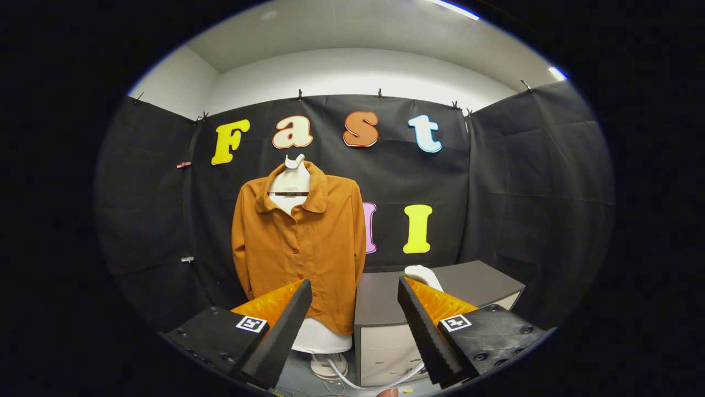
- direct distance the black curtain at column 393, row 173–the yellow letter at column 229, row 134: 1043 mm
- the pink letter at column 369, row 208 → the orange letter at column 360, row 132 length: 480 mm
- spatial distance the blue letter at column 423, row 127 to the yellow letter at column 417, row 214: 593 mm
